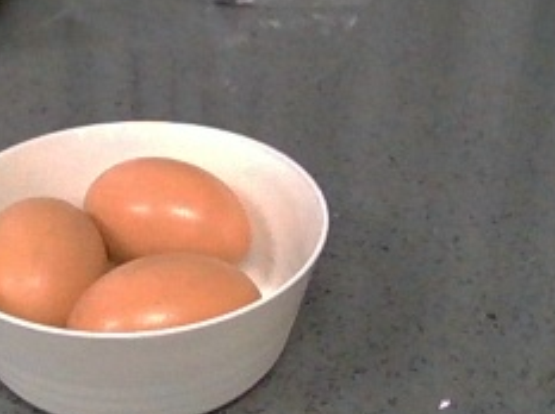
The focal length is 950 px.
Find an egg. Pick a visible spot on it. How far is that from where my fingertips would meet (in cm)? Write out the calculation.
Where the fingertips would meet: pixel (277, 405), depth ≈ 10.0 cm
Egg: pixel (170, 289), depth ≈ 26.0 cm
Ahead = object depth - fingertip depth = 26.0 - 10.0 = 16.0 cm
Right of the fingertips ≈ -1.7 cm
Down from the fingertips ≈ 0.4 cm
Distance = √(ahead² + right² + down²) = √(16.0² + (-1.7)² + 0.4²) = 16.1 cm
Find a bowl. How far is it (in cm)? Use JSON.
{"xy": [165, 377], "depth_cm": 25.2}
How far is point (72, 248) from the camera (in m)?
0.29
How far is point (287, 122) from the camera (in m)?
0.45
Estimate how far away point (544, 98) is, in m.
0.47
